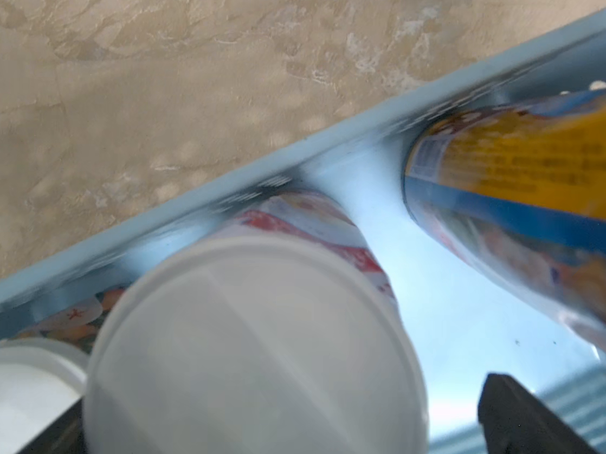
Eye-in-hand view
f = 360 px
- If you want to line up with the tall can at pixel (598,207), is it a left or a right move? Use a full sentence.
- For alignment with the tall can at pixel (598,207), the direction of travel is right.
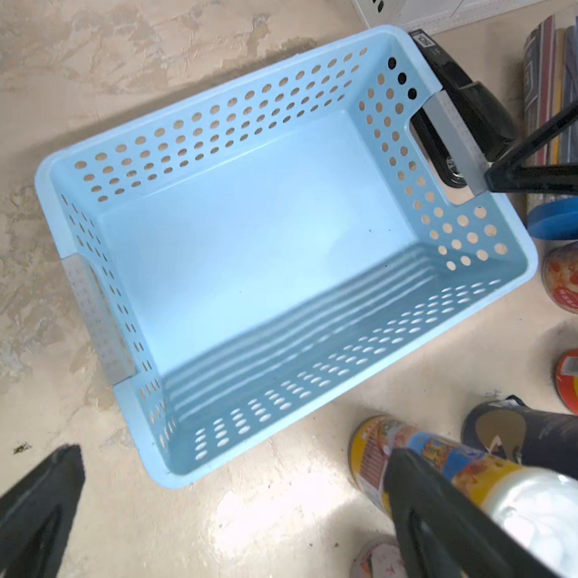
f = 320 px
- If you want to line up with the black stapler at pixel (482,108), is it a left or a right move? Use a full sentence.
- For alignment with the black stapler at pixel (482,108), the direction of travel is right.
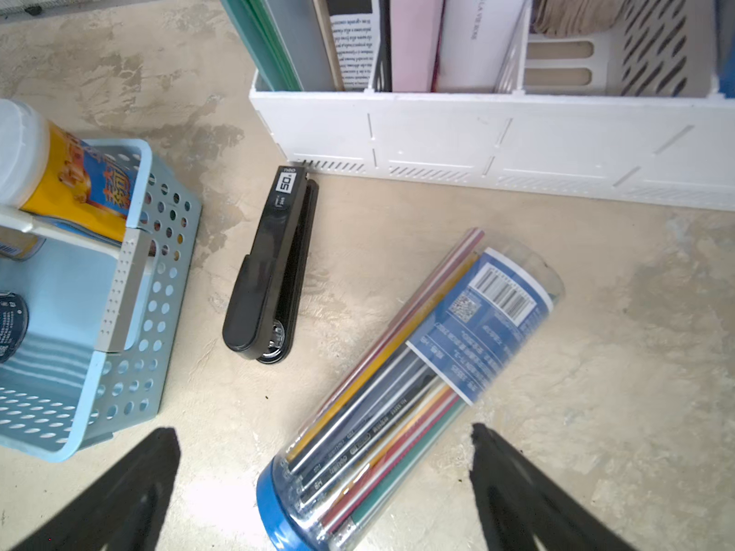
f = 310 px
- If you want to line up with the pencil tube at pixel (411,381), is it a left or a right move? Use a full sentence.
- For alignment with the pencil tube at pixel (411,381), the direction of travel is right.
